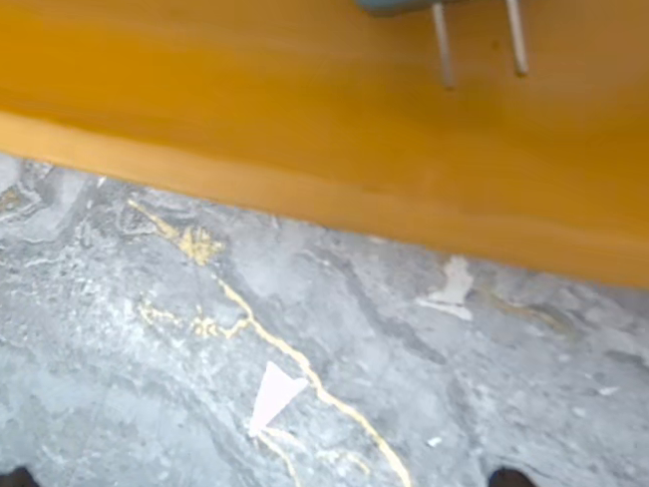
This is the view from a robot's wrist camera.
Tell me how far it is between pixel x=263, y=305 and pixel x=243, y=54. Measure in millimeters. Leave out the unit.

55

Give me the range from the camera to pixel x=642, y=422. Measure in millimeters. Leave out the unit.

152

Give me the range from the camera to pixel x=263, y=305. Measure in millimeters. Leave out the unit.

162

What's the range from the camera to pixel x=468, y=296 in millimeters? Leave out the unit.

153

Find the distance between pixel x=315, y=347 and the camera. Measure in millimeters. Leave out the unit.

162

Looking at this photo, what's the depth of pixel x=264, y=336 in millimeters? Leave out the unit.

164

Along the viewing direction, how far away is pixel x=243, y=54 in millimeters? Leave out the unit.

145

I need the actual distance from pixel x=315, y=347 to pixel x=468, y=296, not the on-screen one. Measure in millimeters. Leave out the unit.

37

